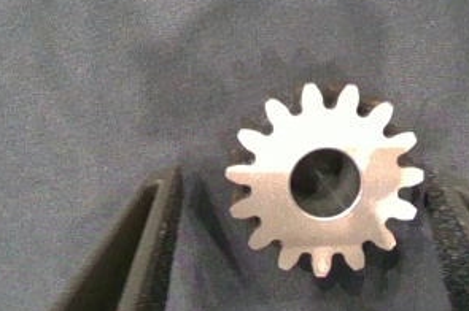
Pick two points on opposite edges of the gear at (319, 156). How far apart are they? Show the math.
Actual span ≈ 3.5 cm
Endpoints: (304, 87), (340, 253)
Apparent span = √((340 - 304)² + (253 - 87)²) = 170 px
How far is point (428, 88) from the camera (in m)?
0.130
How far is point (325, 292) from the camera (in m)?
0.143
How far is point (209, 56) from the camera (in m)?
0.126
